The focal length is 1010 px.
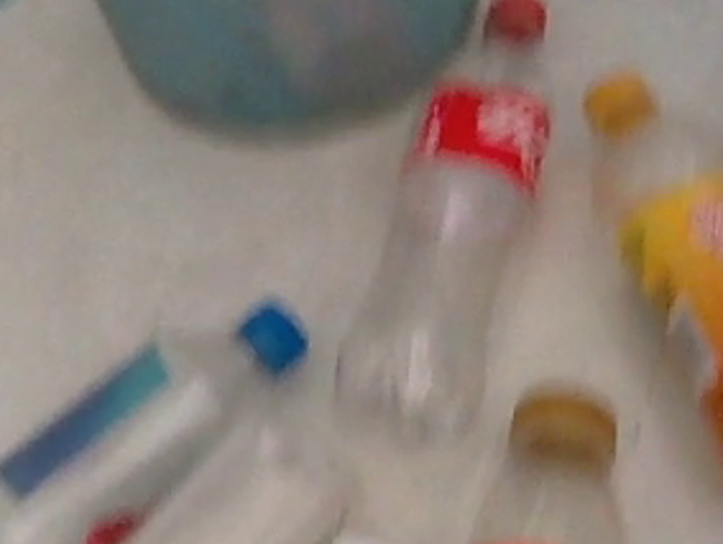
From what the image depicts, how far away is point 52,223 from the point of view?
53.4 cm

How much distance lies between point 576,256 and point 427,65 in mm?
134

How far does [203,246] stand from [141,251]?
3.3cm

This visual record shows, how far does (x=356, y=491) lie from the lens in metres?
0.437

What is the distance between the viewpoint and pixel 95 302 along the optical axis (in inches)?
19.79

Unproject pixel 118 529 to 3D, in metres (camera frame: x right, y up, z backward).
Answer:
(-0.099, -0.105, -0.399)

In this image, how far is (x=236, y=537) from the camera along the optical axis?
1.243ft

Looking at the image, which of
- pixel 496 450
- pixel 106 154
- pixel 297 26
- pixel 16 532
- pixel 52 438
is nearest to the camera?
pixel 16 532

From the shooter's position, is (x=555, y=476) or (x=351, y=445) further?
(x=351, y=445)

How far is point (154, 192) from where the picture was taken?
0.537 metres

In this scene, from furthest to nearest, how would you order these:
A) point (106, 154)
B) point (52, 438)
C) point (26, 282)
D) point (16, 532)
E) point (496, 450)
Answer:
1. point (106, 154)
2. point (26, 282)
3. point (496, 450)
4. point (52, 438)
5. point (16, 532)

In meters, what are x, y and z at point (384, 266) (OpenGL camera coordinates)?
(0.009, 0.002, -0.450)

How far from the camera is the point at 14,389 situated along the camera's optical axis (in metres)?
0.480

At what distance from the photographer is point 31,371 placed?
484mm

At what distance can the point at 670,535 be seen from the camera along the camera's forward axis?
0.416 metres

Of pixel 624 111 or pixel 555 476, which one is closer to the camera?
pixel 555 476

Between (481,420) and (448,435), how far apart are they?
0.016 meters

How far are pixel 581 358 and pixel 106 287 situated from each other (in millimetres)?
234

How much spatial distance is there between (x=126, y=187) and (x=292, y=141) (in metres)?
0.095

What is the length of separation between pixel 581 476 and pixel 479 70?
20.4cm

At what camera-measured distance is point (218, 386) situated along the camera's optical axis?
0.419 meters

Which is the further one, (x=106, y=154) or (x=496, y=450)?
(x=106, y=154)

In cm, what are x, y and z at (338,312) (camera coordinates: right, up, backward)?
(-1.2, -2.0, -48.5)
